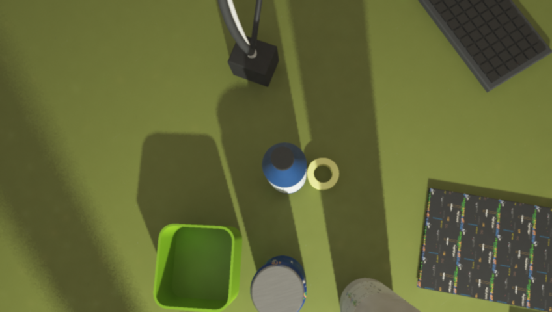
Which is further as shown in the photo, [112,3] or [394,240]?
[112,3]

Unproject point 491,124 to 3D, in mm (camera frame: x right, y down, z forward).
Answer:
(368, -54, 715)

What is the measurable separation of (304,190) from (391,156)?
0.525 ft

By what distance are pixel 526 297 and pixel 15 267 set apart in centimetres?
85.2

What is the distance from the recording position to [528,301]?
0.656 metres

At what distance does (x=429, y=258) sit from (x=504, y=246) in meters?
0.120

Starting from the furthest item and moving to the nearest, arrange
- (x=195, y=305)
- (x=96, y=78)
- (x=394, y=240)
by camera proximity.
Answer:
1. (x=96, y=78)
2. (x=394, y=240)
3. (x=195, y=305)

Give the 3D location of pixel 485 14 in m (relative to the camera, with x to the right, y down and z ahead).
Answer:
(0.367, -0.248, 0.731)

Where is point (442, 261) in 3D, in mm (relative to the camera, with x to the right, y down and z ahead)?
(269, 171, 674)

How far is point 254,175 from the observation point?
727 millimetres

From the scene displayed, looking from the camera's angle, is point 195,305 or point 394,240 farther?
point 394,240

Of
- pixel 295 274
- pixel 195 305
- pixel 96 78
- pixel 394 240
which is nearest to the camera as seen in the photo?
pixel 295 274

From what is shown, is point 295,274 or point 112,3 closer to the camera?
point 295,274

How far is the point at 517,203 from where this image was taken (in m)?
0.682

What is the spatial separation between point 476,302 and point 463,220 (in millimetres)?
131

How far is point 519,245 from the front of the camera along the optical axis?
67.1cm

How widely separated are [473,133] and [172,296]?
0.574 metres

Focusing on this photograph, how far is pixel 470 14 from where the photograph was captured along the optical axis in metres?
0.733

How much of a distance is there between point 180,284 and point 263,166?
27.1cm

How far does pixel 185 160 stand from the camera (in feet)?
2.427

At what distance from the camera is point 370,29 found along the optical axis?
75.8cm

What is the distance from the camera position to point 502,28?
2.377 feet

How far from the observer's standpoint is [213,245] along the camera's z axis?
2.326ft
